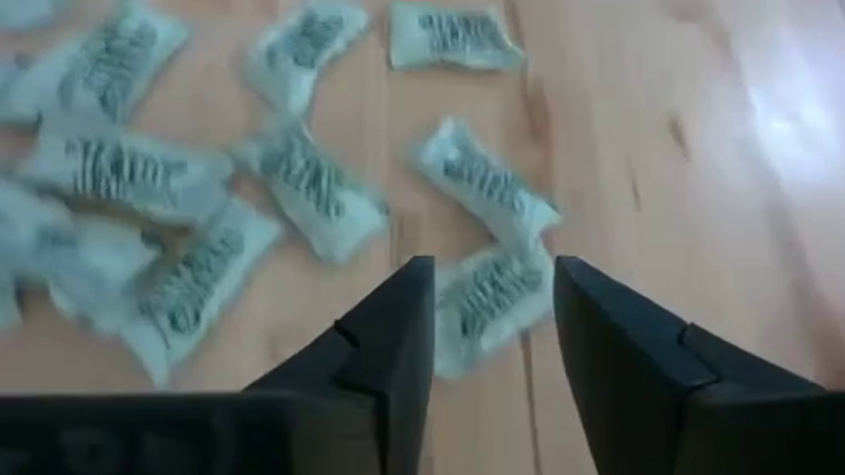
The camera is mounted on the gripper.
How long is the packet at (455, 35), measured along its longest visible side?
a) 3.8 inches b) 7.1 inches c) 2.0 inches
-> c)
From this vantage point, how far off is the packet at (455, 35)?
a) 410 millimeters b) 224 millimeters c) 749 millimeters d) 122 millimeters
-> b)
